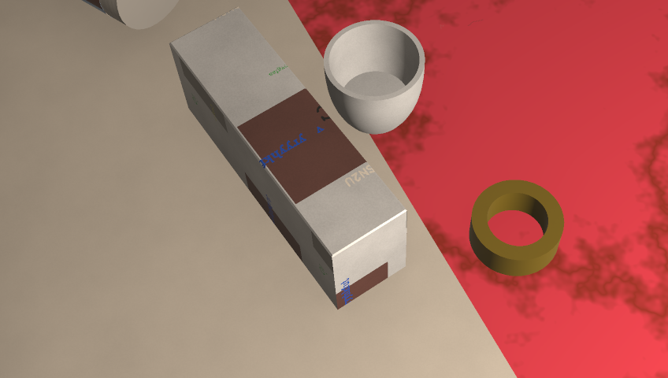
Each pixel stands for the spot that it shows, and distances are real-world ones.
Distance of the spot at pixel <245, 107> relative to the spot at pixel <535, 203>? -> 16.3 cm
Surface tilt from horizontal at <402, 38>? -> 89°
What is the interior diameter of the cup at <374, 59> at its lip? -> 5.0 cm
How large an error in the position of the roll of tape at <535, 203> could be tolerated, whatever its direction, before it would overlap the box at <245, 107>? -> 3.8 cm
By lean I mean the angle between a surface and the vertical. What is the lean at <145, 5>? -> 0°
